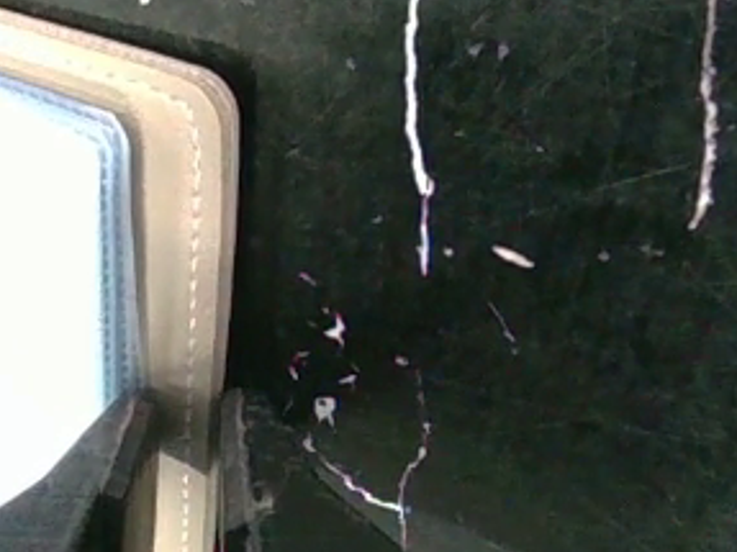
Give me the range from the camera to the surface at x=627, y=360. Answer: 12.4 centimetres from the camera.
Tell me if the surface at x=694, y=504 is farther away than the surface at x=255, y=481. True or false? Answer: true
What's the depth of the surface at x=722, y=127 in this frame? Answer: Looks like 10.7 centimetres.
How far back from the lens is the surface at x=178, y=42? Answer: Estimated at 12.3 centimetres.
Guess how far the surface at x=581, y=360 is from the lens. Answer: Depth: 12.7 centimetres.
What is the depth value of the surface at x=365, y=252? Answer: Estimated at 13.0 centimetres.
